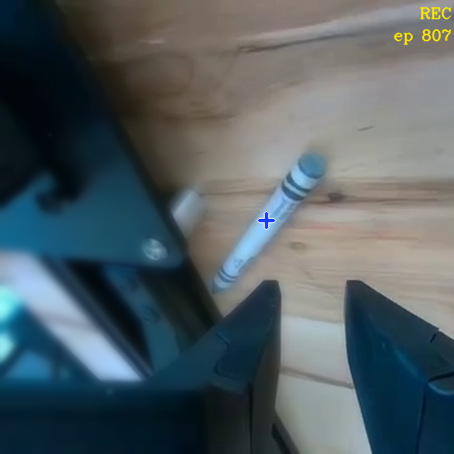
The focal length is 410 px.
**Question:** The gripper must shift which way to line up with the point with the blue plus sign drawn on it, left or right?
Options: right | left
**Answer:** left

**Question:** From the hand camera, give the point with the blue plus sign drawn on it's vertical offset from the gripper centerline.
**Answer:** 0.5 inches up

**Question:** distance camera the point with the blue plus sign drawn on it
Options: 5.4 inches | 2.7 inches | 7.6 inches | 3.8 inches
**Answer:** 5.4 inches

